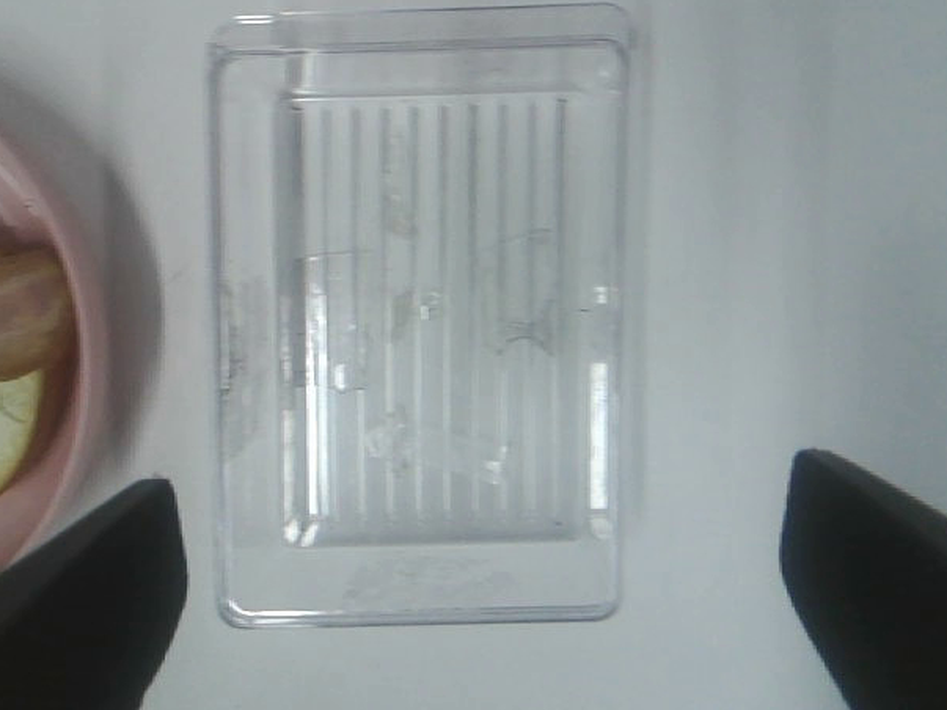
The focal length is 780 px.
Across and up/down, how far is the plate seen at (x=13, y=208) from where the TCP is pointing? 16.1 cm left / 0.6 cm up
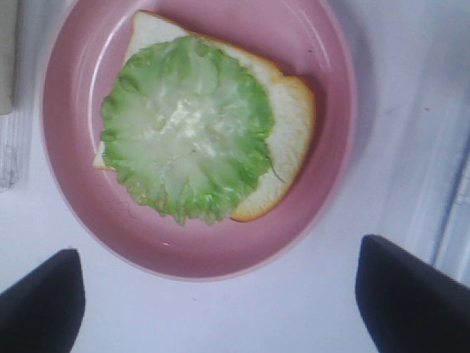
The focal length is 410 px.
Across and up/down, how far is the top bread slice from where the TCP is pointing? 4.6 cm right / 2.6 cm up
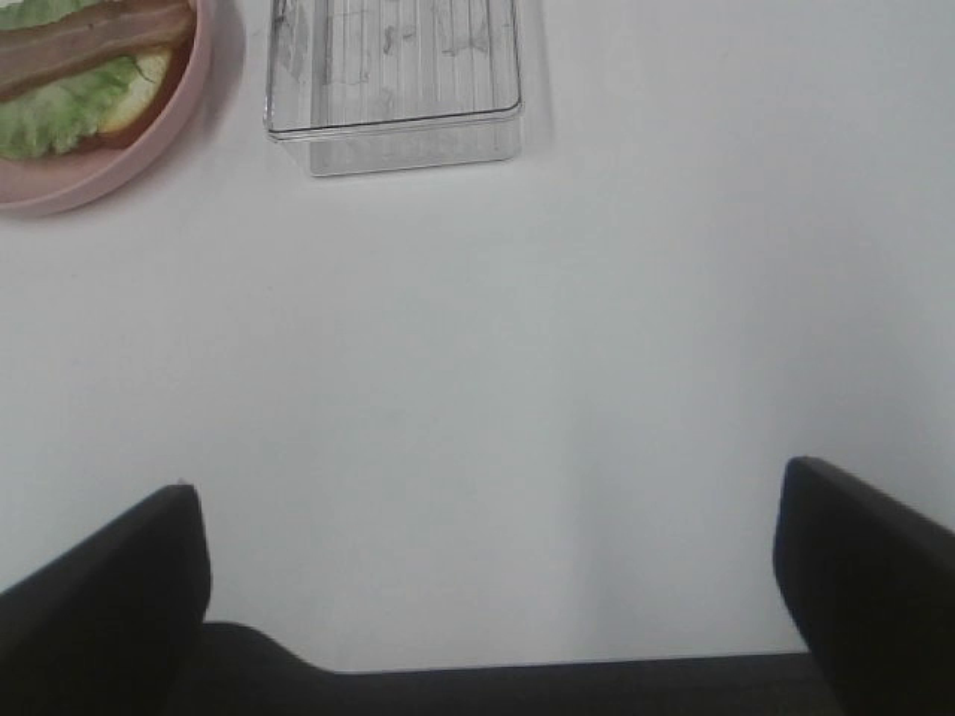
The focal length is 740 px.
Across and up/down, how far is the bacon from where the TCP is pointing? 23.9 cm left / 6.7 cm up
